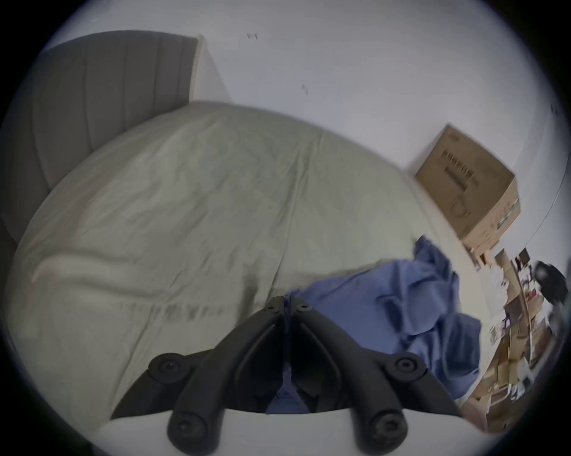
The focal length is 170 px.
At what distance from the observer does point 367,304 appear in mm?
172

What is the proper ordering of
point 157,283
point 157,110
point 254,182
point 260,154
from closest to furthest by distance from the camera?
1. point 157,283
2. point 254,182
3. point 260,154
4. point 157,110

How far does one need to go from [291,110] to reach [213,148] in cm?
67.4

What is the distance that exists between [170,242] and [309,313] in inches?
6.13

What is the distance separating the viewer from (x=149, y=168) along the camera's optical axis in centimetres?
20.4

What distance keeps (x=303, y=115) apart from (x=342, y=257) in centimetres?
84.1

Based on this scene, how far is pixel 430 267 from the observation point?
252mm

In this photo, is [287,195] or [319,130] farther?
[319,130]

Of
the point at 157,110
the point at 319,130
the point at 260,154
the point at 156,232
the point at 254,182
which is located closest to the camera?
the point at 156,232

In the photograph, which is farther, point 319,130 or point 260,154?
point 319,130

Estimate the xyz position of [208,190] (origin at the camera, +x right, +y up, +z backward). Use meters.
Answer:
(-0.106, 0.053, -0.215)

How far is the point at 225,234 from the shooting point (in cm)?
18.3

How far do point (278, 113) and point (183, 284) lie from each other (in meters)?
0.740

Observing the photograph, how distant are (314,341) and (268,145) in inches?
15.37

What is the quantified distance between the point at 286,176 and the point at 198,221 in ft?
0.588

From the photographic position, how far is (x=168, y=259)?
0.142m

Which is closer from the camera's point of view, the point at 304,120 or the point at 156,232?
the point at 156,232

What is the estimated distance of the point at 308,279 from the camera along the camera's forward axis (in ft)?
0.601

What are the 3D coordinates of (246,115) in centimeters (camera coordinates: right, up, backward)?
(-13.2, 38.3, -48.1)

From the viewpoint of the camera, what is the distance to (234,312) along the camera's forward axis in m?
0.137

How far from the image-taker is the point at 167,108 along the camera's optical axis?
0.400m

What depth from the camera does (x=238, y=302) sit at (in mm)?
144

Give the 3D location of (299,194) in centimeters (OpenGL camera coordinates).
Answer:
(2.3, 5.6, -27.4)
